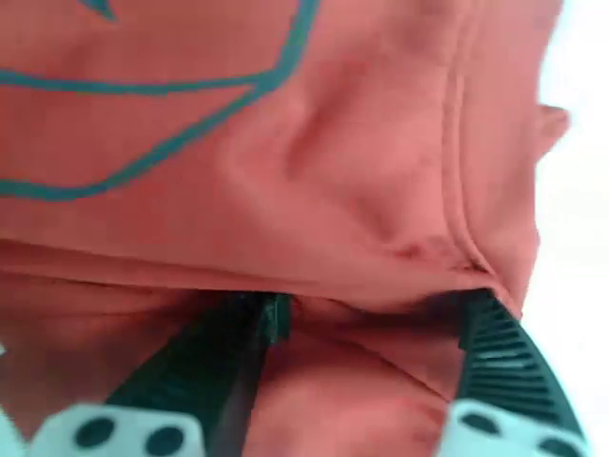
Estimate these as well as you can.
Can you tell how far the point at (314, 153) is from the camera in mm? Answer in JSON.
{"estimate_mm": 111}
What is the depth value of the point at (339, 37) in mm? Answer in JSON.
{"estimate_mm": 112}
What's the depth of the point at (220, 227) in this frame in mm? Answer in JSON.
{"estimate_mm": 108}
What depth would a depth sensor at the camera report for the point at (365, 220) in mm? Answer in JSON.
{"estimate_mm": 116}
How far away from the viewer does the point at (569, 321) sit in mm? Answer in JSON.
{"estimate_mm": 140}
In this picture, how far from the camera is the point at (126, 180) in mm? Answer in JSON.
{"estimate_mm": 105}
